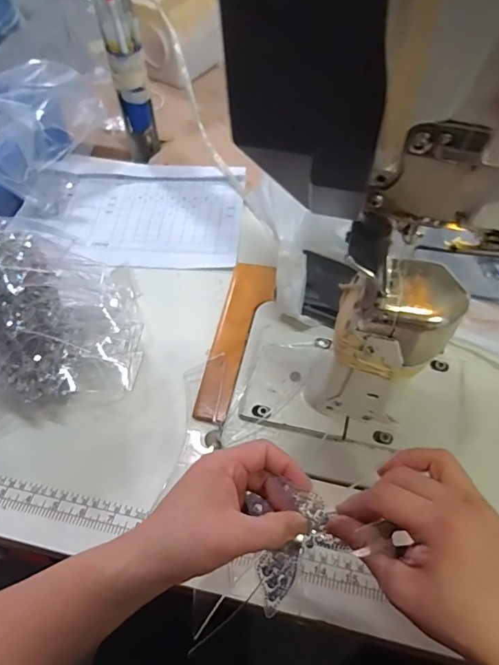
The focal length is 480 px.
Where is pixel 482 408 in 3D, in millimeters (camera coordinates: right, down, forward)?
(235, 78, 481)

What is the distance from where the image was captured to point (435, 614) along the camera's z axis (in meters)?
0.248

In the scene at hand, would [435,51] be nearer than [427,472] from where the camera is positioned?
Yes

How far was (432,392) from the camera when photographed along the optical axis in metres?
0.457

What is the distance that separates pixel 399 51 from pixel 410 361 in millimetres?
229

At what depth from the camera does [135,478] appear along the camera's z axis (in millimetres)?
424

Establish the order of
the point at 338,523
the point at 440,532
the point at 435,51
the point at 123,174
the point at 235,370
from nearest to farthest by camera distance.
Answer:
the point at 435,51, the point at 440,532, the point at 338,523, the point at 235,370, the point at 123,174

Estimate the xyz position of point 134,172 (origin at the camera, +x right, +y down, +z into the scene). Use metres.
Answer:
(-0.159, -0.218, 0.685)

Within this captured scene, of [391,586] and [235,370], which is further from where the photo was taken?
[235,370]

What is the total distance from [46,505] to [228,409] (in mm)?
182

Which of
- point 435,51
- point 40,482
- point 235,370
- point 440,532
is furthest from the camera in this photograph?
point 235,370

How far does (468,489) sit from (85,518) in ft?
1.000

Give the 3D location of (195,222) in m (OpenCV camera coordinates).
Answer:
(-0.070, -0.141, 0.638)

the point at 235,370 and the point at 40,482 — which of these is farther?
the point at 235,370

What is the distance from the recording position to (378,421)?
0.430 metres

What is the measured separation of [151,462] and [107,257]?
0.918 ft

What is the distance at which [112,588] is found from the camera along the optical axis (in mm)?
279

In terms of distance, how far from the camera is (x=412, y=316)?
0.994ft

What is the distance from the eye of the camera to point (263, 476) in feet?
1.068

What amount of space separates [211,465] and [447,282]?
19.3cm

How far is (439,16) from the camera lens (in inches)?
5.72

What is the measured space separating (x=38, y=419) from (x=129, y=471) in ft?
0.352

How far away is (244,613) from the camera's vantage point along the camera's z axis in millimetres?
545
